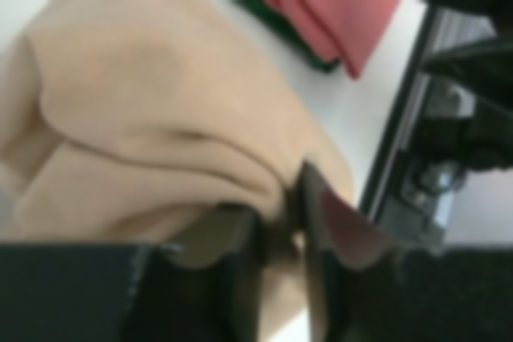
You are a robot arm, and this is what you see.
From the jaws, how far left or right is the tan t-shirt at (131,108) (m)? 0.04 m to the left
